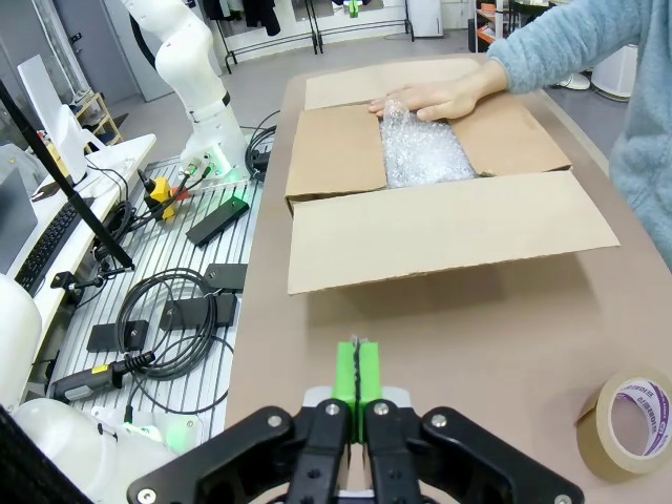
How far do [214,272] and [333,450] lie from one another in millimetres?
671

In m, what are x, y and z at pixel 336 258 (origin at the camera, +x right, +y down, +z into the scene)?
(0.000, -0.001, 0.362)

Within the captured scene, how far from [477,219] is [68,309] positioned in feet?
2.92

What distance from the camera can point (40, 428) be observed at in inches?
10.37

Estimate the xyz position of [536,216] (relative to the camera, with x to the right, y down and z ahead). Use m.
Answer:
(0.207, -0.045, 0.348)

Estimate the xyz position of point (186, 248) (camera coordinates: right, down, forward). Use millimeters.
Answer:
(-338, -26, 799)

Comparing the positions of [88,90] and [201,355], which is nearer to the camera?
[201,355]

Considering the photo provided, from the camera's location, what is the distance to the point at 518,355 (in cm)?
36.2

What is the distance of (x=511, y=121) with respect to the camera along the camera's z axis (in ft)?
1.57

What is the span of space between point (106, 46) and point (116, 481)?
5.24 m

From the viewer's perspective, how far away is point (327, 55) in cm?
359.0

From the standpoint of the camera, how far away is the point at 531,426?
30.9 cm

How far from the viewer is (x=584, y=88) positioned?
2.45 metres

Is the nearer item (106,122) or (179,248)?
(179,248)

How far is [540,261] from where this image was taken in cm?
43.2

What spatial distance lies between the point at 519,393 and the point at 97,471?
0.47m

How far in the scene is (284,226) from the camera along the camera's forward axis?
0.56 meters

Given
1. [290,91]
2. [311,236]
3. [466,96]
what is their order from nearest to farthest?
[311,236] < [466,96] < [290,91]

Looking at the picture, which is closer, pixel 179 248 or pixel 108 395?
pixel 108 395

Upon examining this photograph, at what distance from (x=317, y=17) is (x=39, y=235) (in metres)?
3.90

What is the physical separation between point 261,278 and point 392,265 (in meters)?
0.22

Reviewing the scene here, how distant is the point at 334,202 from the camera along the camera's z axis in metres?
0.42

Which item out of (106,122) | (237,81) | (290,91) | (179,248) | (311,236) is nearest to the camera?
(311,236)
